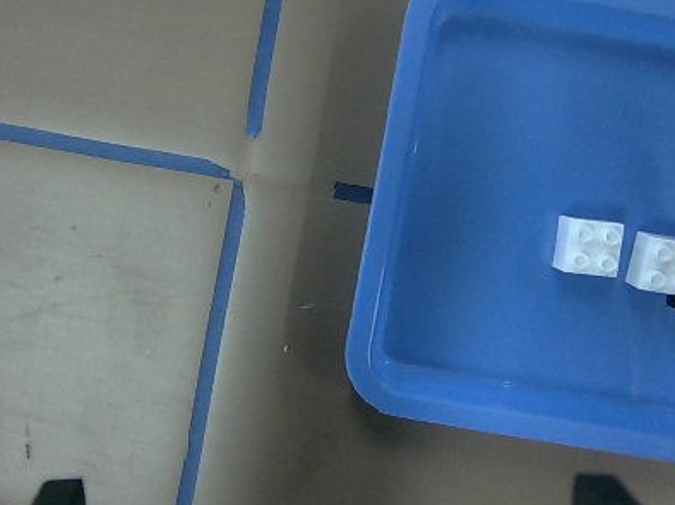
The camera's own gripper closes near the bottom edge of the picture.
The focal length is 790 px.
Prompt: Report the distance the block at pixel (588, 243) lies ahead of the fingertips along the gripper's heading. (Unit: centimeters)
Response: Approximately 30.8cm.

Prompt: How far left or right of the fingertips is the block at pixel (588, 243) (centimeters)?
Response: I'd say 17.0cm right.

